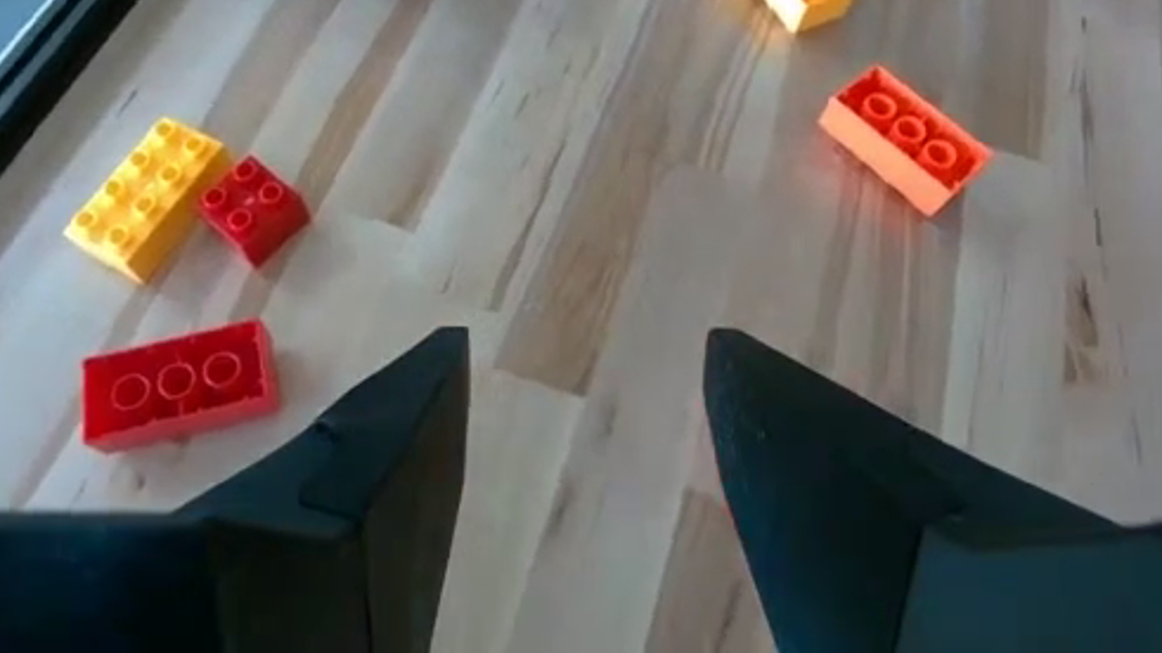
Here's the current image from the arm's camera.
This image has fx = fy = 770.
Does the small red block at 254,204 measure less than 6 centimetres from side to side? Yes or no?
yes
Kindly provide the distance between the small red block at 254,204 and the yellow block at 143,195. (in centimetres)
Straight line: 4.5 centimetres.
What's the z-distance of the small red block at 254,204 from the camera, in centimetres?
Roughly 31.5 centimetres from the viewpoint.
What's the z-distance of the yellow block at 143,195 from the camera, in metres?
Roughly 0.312 metres from the viewpoint.
